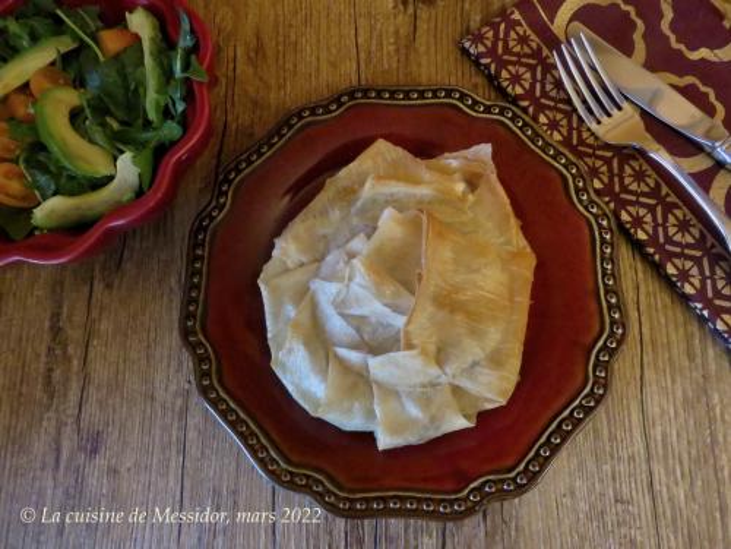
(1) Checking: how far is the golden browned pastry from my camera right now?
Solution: Depth: 21.6 inches.
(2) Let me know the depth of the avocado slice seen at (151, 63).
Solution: Looks like 22.2 inches.
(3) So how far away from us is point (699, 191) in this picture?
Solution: Somewhere near 23.3 inches.
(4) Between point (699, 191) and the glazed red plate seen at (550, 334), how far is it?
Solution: Estimated: 4.7 inches.
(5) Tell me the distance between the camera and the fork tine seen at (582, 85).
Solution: Its depth is about 24.0 inches.
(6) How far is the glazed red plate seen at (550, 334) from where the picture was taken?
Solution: Approximately 22.2 inches.
